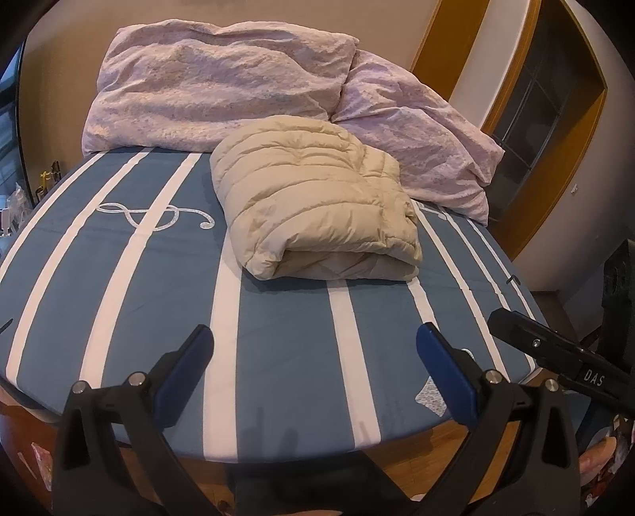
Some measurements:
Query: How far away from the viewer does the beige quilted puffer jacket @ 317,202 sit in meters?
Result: 0.280 m.
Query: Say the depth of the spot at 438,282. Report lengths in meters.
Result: 0.384 m.
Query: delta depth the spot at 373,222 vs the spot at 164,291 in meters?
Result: 0.069 m.
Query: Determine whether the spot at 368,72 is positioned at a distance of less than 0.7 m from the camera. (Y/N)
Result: Y.
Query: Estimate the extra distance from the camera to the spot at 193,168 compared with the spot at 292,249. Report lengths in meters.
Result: 0.146 m.
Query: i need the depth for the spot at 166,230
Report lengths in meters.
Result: 0.287 m.
